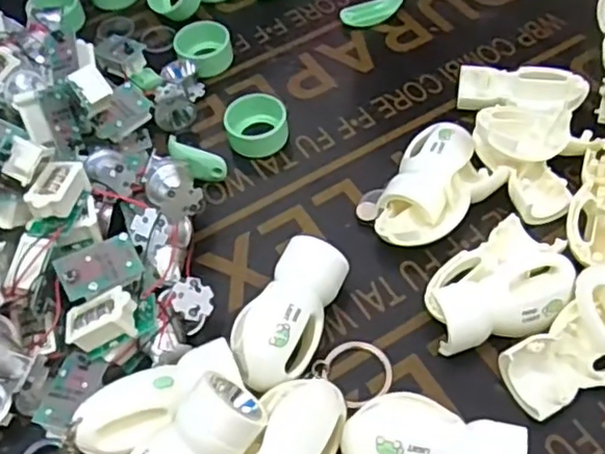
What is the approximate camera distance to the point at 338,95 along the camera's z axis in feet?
1.260

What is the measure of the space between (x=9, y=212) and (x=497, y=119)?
0.745 ft

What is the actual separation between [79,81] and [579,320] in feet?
0.818

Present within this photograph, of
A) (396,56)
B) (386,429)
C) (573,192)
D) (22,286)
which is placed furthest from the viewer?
(396,56)

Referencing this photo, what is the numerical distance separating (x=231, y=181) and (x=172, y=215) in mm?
56

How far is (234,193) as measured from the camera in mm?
350

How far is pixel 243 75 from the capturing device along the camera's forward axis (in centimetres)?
40.2

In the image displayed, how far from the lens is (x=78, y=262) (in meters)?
0.281

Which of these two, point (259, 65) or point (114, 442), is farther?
point (259, 65)

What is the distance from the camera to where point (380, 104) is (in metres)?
0.376

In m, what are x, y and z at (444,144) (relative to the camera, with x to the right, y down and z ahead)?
(0.070, -0.041, 0.329)

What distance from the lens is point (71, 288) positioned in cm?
27.8

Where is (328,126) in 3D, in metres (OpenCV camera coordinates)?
(0.014, -0.056, 0.370)

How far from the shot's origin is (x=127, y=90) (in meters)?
0.353

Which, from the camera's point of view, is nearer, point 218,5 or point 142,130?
point 142,130

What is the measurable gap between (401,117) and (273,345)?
16.3 cm

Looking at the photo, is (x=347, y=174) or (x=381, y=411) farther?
(x=347, y=174)

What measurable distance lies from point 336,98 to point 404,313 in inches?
5.60

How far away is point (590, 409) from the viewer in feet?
0.881

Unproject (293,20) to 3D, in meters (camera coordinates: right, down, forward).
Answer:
(-0.006, -0.132, 0.427)

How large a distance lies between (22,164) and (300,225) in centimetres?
13.0

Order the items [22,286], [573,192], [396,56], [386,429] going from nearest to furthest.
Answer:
[386,429]
[22,286]
[573,192]
[396,56]

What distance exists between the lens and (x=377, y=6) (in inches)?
16.34
